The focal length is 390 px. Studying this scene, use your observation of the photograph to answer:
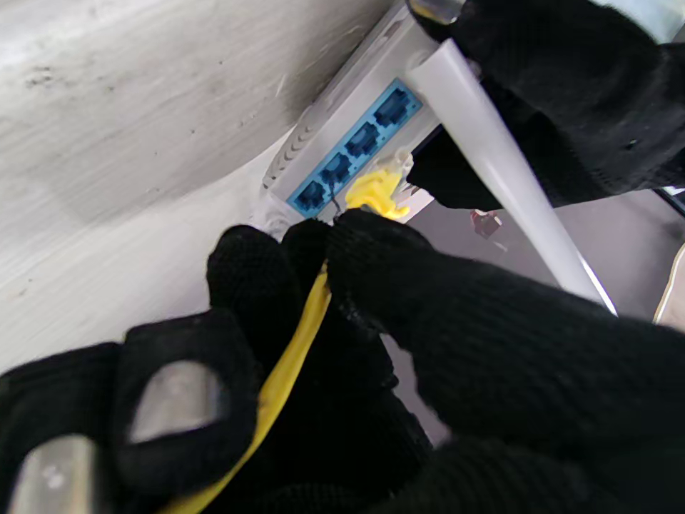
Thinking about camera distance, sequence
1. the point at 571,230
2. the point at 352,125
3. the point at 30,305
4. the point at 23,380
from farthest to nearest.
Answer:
the point at 571,230, the point at 30,305, the point at 352,125, the point at 23,380

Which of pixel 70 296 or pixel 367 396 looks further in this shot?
pixel 70 296

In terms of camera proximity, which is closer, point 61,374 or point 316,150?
point 61,374

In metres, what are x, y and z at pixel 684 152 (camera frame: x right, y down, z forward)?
(0.117, -0.036, 0.140)

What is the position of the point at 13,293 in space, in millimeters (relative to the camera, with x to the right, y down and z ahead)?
(-139, 15, 154)

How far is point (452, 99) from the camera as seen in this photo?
4.61 inches

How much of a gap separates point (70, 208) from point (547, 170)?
183 millimetres

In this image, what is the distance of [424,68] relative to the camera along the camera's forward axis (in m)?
0.11

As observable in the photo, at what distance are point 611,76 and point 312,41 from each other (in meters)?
0.13

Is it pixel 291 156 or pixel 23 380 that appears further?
pixel 291 156

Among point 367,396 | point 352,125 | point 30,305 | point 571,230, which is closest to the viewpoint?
point 367,396

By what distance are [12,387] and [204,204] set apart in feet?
0.62

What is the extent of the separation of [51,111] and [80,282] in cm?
11.5

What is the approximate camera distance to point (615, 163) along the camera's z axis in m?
0.13

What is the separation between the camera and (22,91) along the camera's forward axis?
94 mm

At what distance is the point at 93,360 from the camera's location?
6.4cm

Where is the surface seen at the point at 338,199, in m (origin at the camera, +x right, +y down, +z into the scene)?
(-0.002, -0.024, 0.162)

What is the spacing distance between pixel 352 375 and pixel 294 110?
17.6 centimetres

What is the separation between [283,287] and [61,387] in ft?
0.16

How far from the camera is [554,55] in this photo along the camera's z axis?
0.346 feet

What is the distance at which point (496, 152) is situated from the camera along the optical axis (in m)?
0.12

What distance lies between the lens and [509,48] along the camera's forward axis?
108 mm

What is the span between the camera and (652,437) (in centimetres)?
4.6
